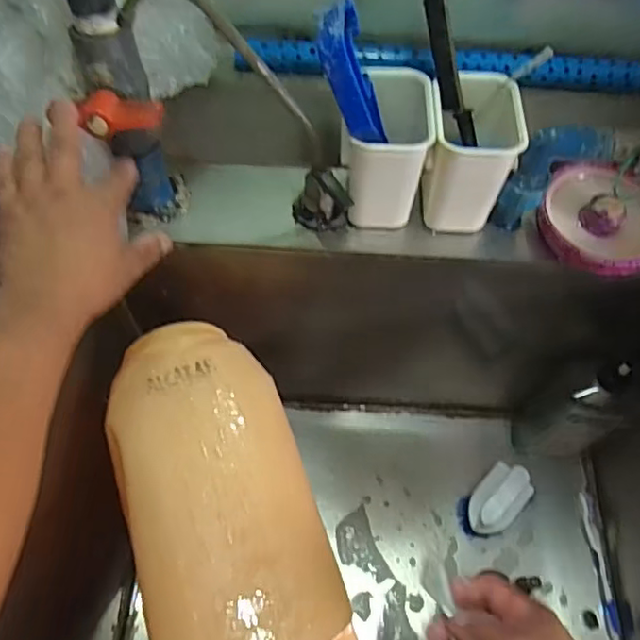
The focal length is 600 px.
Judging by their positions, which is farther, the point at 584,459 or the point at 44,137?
the point at 584,459

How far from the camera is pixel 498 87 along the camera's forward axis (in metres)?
0.504

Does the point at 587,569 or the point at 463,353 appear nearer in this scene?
the point at 587,569

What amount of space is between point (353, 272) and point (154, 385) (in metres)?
0.409

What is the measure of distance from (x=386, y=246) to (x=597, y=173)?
20.2 cm

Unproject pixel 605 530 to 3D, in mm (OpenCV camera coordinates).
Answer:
(374, 275, 790)

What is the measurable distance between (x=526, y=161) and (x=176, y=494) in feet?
1.304

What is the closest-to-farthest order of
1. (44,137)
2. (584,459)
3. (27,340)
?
(27,340) < (44,137) < (584,459)

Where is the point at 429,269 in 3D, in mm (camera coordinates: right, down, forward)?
(159, -74, 879)

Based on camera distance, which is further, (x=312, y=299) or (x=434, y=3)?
(x=312, y=299)

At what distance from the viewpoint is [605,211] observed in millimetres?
542

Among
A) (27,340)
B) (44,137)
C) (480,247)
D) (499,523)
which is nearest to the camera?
(27,340)

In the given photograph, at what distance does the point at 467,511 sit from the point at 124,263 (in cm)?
57.5

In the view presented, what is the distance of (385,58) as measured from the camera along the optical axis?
0.549 metres

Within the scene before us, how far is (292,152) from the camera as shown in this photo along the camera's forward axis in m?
0.578

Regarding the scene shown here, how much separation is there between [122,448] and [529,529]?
0.551 meters

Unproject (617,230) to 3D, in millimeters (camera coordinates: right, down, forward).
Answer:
(277, -83, 560)

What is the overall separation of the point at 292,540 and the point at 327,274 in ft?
1.477

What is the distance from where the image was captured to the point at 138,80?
1.581 ft

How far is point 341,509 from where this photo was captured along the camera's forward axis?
0.811m

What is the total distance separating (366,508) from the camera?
811mm

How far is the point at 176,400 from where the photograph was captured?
539 mm

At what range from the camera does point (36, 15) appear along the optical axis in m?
0.455
